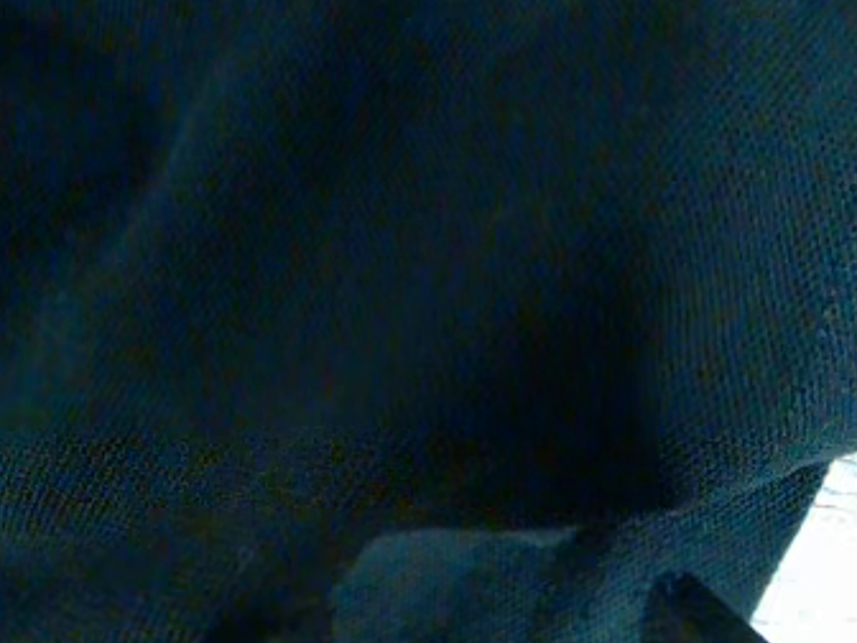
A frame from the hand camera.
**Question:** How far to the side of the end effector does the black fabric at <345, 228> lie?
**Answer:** From here, 18 millimetres left.

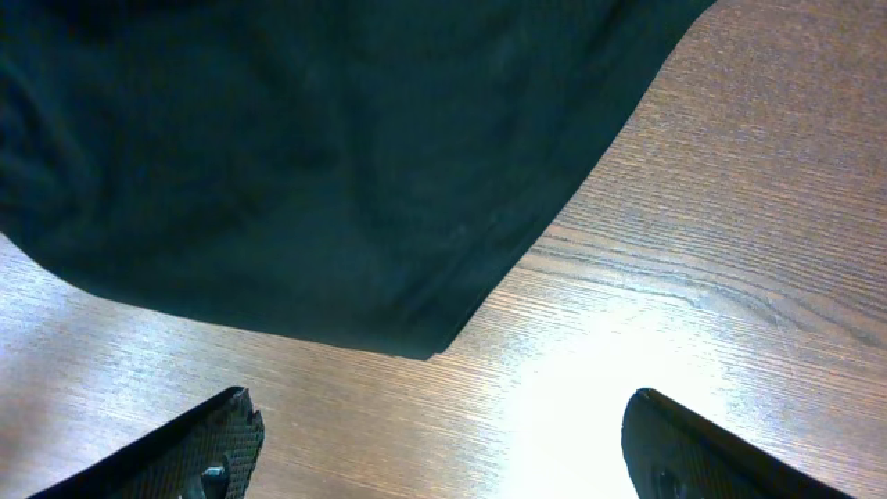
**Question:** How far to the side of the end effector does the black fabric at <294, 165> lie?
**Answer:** From here, 77 millimetres left.

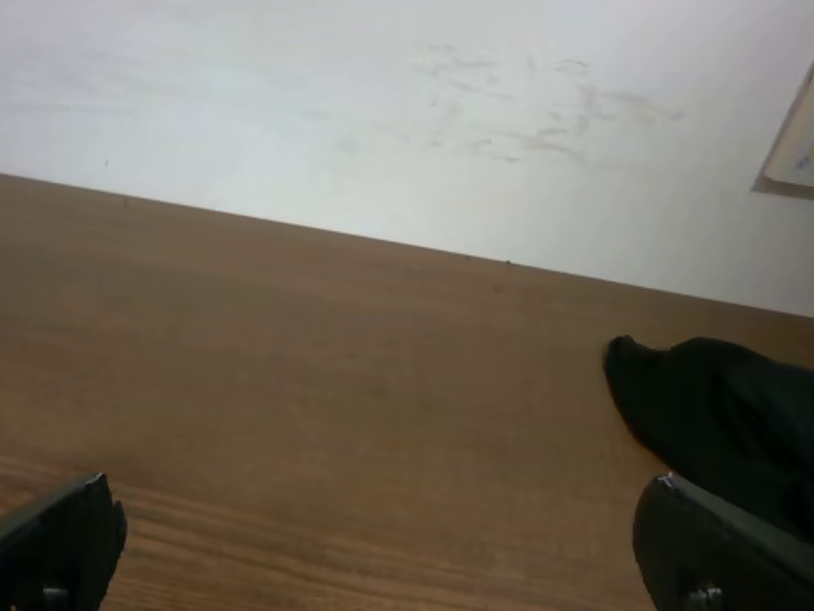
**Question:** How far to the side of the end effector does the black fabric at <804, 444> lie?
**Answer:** From here, 293 millimetres right.

